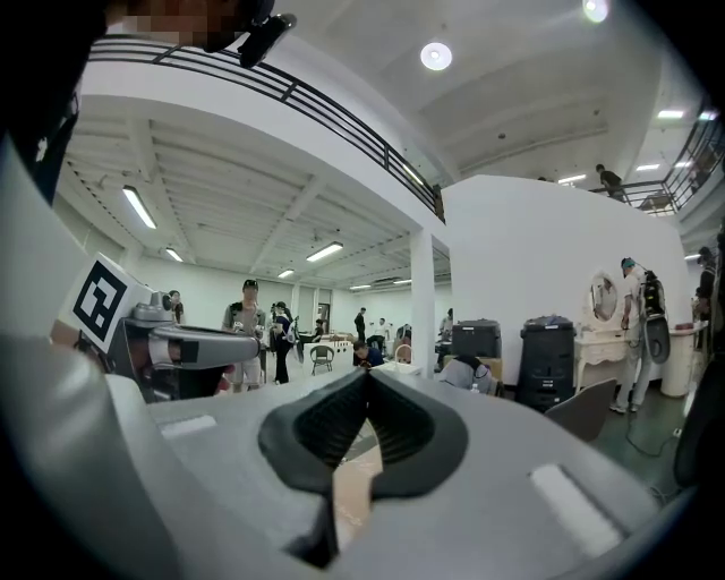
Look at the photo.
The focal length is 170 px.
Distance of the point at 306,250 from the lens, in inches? about 145.3 in
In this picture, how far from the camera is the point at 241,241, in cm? about 305.4 cm
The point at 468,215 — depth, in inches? about 103.1 in
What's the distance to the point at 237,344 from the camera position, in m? about 0.131 m
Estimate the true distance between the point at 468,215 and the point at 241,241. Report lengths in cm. about 444.0 cm
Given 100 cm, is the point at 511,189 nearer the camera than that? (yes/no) no
